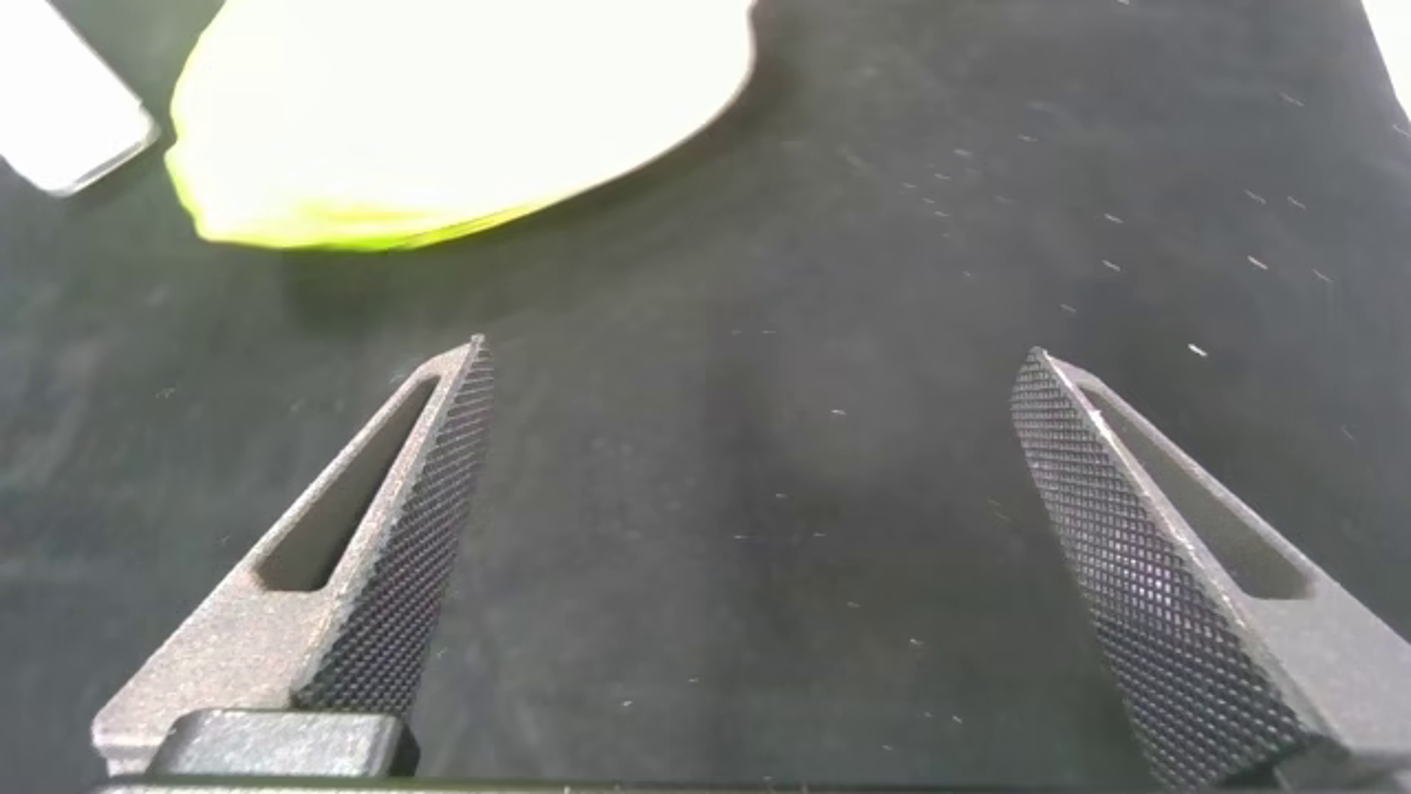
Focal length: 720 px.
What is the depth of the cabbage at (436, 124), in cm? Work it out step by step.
Real span ≈ 14.8 cm
Edge pixels: (175, 124), (706, 124)
Apparent span = 706 - 175 = 531 px
Depth = focal length × real span / apparent span = 720 × 14.8 / 531 = 20.1 cm
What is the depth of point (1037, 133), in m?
0.25
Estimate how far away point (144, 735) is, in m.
0.07
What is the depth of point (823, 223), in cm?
23.4
